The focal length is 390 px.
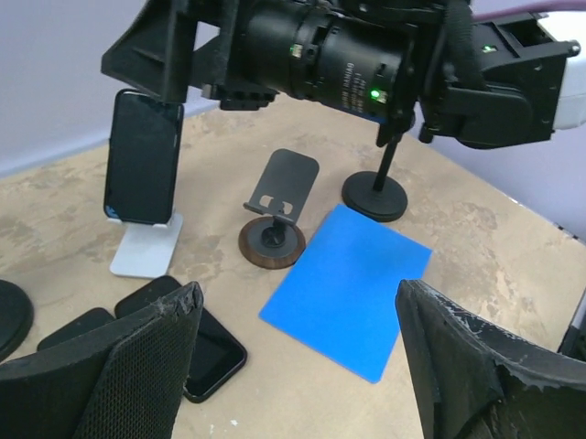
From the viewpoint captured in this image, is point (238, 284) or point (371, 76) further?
point (238, 284)

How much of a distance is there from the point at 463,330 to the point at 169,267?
460 mm

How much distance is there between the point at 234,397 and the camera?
0.409 m

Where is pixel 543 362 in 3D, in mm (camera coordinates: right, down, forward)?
(50, 28, 73)

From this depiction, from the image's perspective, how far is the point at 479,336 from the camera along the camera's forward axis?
0.300 feet

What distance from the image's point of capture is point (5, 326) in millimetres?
417

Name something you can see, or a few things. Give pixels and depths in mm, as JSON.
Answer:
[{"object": "blue rectangular sheet", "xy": [346, 288], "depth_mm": 517}]

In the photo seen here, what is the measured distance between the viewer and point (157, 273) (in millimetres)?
493

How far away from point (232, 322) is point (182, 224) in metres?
0.168

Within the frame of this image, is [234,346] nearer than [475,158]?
Yes

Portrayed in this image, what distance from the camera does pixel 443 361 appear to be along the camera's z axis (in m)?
0.109

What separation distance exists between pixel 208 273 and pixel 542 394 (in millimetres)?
477

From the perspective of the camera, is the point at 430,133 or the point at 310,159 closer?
the point at 430,133

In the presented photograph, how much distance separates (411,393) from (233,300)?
23.6 centimetres

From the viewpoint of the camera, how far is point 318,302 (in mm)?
499

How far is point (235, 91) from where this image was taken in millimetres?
275

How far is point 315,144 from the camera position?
29.40 inches

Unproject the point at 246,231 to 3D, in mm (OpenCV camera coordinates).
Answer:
(-63, 17, 557)
